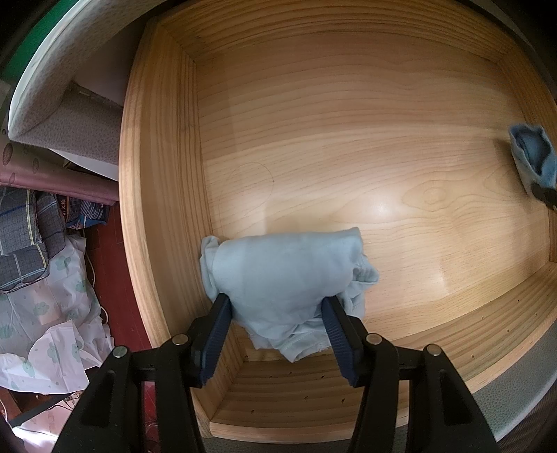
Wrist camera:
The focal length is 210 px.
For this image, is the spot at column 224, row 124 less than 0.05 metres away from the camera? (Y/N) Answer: N.
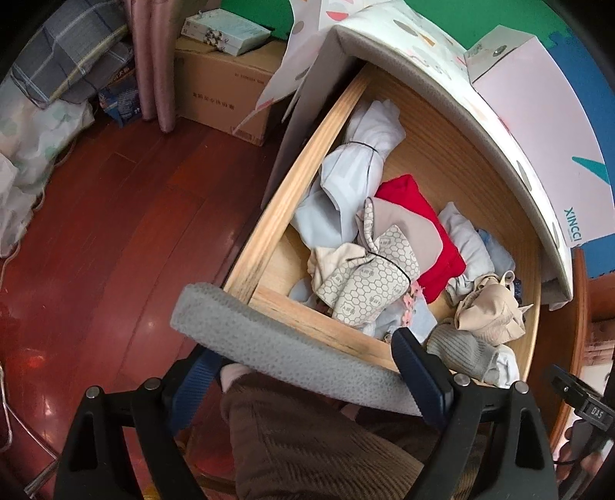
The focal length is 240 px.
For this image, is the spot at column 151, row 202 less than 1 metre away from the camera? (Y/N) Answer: Y.
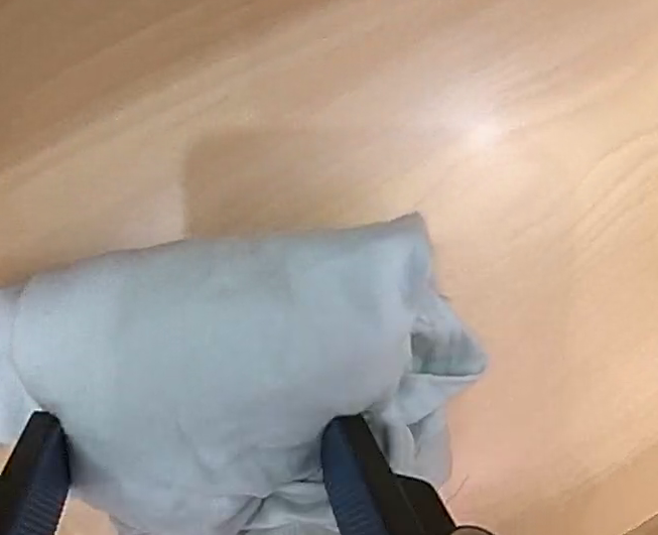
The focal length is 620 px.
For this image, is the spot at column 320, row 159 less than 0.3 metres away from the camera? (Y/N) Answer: Y.
